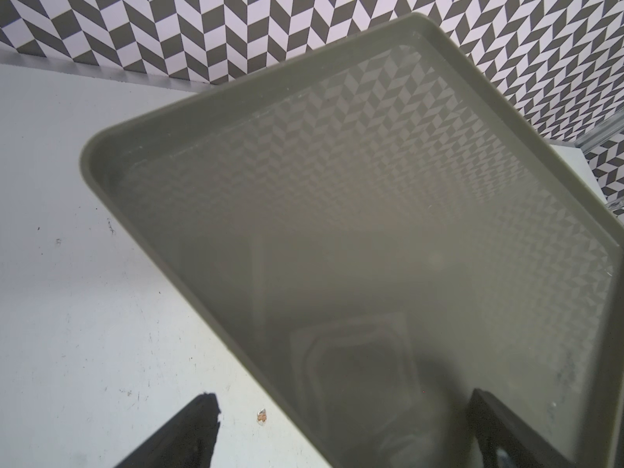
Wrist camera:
I need to know: is point (x=522, y=49) over 90 cm from the camera? -> No.
I'm wondering how far point (x=522, y=49) is from point (x=550, y=311). -> About 46.5 cm.
Estimate how far from the lens point (x=550, y=311) is. -> About 12.3 cm.
What distance is point (x=250, y=84) from the camera at? -> About 11.5 cm.
Between point (x=498, y=354) and point (x=250, y=84), what's the distance? -> About 15.1 cm.
Tell me how far it is between point (x=65, y=91) and point (x=96, y=57). -> About 5.7 cm.
